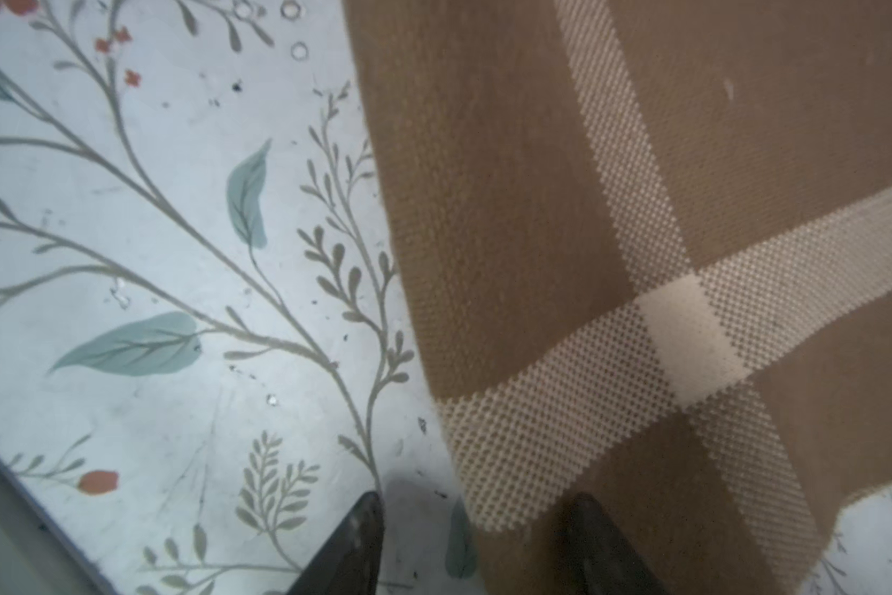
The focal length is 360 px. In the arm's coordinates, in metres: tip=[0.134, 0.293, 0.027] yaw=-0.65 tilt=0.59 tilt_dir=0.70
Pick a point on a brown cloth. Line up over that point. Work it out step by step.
Brown cloth: pixel (689, 190)
Going straight down, the gripper lands at: (473, 498)
Gap right in the image ≈ 0.066 m
Gap up in the image ≈ 0.088 m
Image right, in the arm's axes = (cos(yaw), sin(yaw)) = (cos(-0.65), sin(-0.65)) = (0.796, -0.605)
Image up, in the arm's axes = (-sin(yaw), cos(yaw)) = (0.605, 0.796)
Move = gap right × image right + gap up × image up = 0.066 × (0.796, -0.605) + 0.088 × (0.605, 0.796) = (0.106, 0.030) m
Goal = tip + move = (0.134, 0.293) + (0.106, 0.030) = (0.240, 0.323) m
Length of the move = √(0.106² + 0.030²) = 0.110 m
Lined up before moving (within 0.02 m)? 0.110 ≥ 0.02, so no
